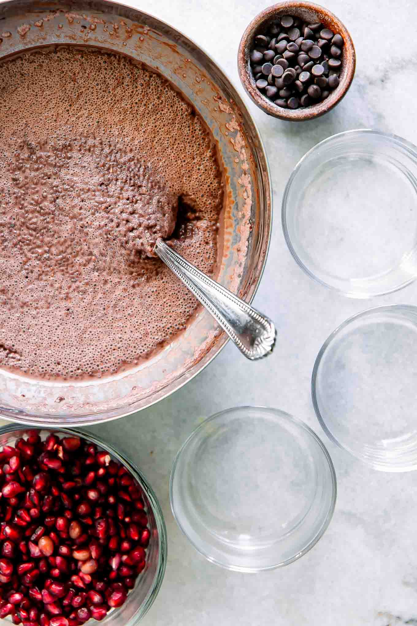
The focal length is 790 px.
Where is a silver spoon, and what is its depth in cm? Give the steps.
Position in the image: (223, 307)
Edge pixels: (156, 243), (271, 350)
Apparent size = sqrt((271 - 156)^2 + (350 - 243)^2) = 157 px
Physical size ≈ 7.2 cm
Depth = focal length * physical size / apparent size = 790 * 7.2 / 157 = 36.2 cm
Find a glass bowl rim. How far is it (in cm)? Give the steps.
Position in the image: (299, 426)
Edge pixels: (255, 572), (259, 405)
Apparent size = sqrt((259 - 255)^2 + (572 - 405)^2) = 167 px
Physical size ≈ 9.6 cm
Depth = focal length * physical size / apparent size = 790 * 9.6 / 167 = 45.4 cm
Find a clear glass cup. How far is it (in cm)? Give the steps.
Position in the image: (253, 489)
Edge pixels: (169, 484), (335, 492)
Apparent size = sqrt((335 - 169)^2 + (492 - 484)^2) = 166 px
Physical size ≈ 10.0 cm
Depth = focal length * physical size / apparent size = 790 * 10.0 / 166 = 47.6 cm
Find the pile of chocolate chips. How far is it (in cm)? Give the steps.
Position in the image: (296, 61)
Edge pixels: (251, 66), (341, 56)
Apparent size = sqrt((341 - 251)^2 + (66 - 56)^2) = 91 px
Physical size ≈ 4.9 cm
Depth = focal length * physical size / apparent size = 790 * 4.9 / 91 = 42.5 cm
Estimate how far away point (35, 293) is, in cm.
43.8
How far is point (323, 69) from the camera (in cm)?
42.6
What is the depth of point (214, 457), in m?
0.477
